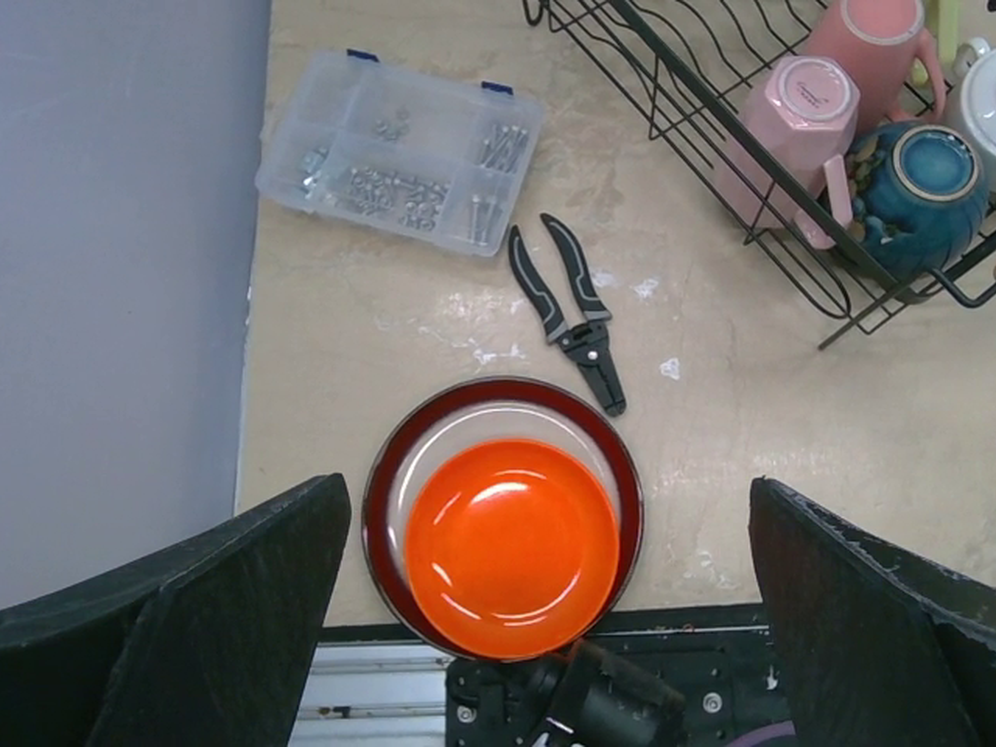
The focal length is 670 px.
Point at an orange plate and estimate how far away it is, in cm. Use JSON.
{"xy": [509, 545], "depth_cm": 48.5}
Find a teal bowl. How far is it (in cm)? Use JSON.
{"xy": [917, 178], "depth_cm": 46.6}
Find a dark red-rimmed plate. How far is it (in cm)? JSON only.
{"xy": [495, 400], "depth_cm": 51.2}
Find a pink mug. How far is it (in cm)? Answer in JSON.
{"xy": [870, 35], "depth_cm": 45.3}
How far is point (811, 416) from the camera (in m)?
0.521
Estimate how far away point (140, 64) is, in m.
0.459
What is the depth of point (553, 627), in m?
0.470
